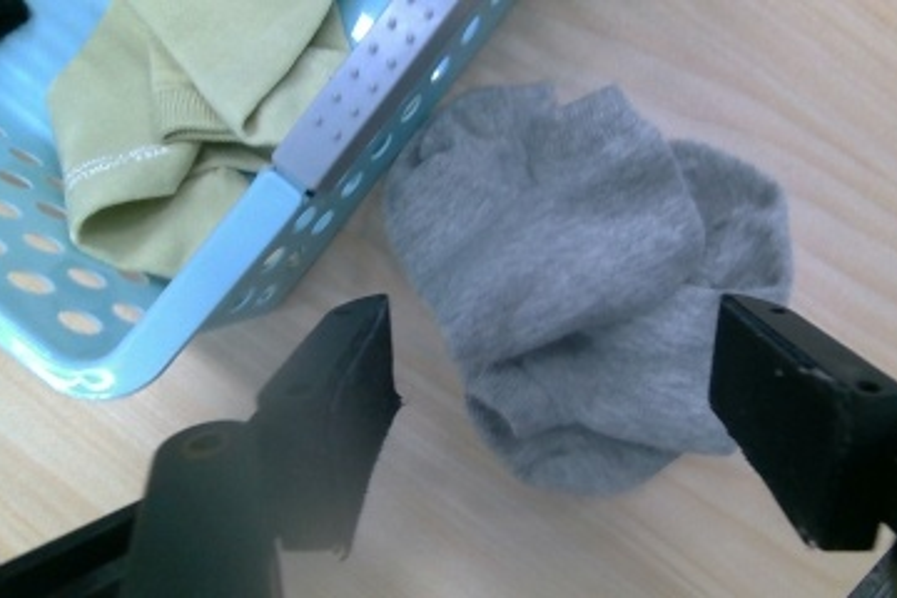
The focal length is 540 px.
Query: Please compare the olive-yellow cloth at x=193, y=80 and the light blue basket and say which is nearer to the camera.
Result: The light blue basket.
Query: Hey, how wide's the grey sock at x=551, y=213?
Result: Approximately 111 mm.
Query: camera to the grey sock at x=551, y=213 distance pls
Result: Approximately 163 mm.
